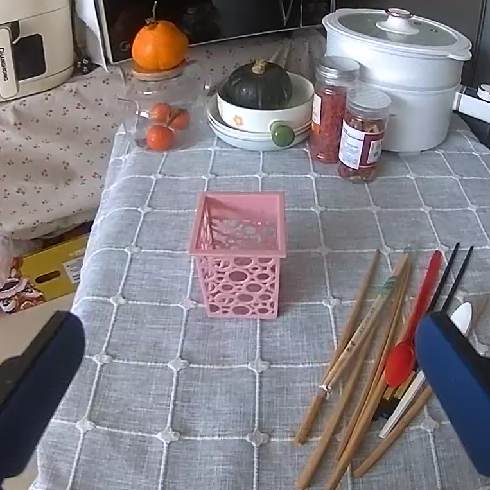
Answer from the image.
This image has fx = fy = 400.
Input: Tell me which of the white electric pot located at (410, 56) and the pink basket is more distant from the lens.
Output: white electric pot
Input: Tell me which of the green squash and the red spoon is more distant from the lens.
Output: green squash
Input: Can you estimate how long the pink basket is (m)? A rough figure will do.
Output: 0.12
